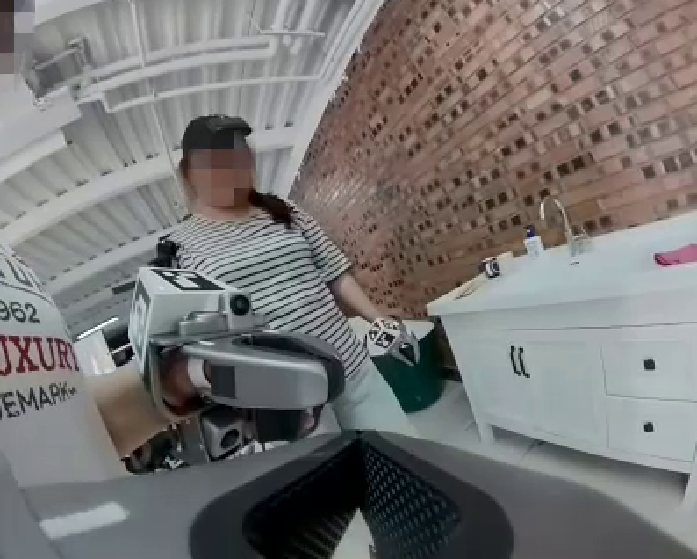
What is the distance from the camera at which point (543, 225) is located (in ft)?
3.381

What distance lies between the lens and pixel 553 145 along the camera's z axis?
866 mm

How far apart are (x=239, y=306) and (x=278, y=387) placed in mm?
92

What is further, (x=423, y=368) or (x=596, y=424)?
(x=423, y=368)

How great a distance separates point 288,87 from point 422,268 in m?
2.163

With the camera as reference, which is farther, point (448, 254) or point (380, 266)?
point (380, 266)

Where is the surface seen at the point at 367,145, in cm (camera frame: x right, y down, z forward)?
(13.6, -102.2, 191.8)

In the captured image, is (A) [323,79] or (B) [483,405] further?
(A) [323,79]

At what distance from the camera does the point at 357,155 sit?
6.806 ft

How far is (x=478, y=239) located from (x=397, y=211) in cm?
69.5

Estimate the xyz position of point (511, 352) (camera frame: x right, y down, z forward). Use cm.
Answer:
(60.4, 26.4, 85.4)

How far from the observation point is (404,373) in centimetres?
172.0

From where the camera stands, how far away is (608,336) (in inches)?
20.89

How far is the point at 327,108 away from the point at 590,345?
98.05 inches

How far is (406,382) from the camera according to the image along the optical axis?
5.654ft

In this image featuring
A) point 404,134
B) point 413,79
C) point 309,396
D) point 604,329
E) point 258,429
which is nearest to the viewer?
point 309,396

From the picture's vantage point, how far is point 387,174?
186.3 cm

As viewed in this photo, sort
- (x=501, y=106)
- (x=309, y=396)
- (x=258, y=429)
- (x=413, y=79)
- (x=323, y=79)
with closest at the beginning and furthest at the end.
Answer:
1. (x=309, y=396)
2. (x=258, y=429)
3. (x=501, y=106)
4. (x=413, y=79)
5. (x=323, y=79)

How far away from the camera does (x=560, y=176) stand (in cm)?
88.9

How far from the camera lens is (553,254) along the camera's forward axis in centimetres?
97.6

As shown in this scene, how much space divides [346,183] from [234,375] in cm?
240.8

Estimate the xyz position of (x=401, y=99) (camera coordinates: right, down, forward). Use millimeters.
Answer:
(310, -1127, 1483)

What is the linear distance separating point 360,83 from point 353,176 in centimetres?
74.2
